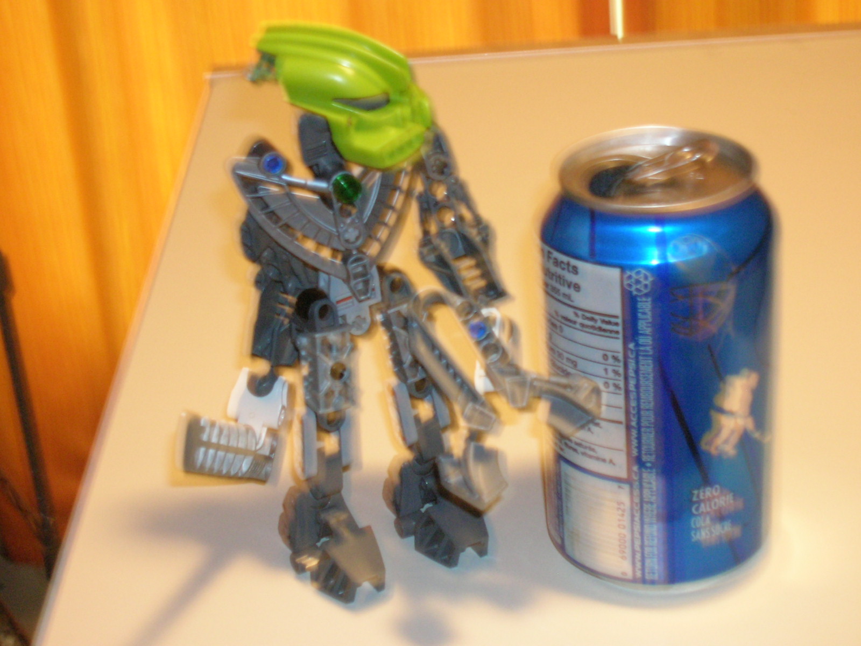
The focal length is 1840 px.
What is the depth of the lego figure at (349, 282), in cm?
51.0
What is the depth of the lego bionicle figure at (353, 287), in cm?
51.0
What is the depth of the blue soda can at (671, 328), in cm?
53.5
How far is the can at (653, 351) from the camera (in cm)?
53.5
